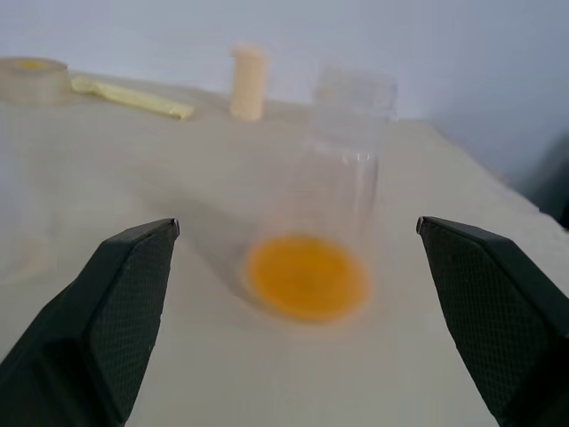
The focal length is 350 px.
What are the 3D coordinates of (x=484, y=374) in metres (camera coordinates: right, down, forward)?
(0.042, 0.033, 0.071)

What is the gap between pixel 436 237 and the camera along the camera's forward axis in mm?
94

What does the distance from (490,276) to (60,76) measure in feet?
2.08

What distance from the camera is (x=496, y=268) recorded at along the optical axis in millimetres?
69

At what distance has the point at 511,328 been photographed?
64 mm

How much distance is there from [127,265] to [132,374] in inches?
0.87

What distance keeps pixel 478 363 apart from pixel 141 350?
72mm

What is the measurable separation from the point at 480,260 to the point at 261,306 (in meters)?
0.21

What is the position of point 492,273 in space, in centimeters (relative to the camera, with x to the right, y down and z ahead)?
(4.3, 1.2, 7.0)

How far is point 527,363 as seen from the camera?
2.38 inches

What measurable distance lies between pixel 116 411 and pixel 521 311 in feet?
0.25

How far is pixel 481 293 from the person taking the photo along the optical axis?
7.3cm

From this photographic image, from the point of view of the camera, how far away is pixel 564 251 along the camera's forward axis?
1.326 feet

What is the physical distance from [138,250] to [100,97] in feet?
2.01

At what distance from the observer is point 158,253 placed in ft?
0.28

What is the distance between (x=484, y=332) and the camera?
7.1 centimetres

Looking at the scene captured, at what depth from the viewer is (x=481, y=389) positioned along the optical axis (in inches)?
2.84

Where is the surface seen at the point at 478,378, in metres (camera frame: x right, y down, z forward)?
(0.042, 0.035, 0.073)
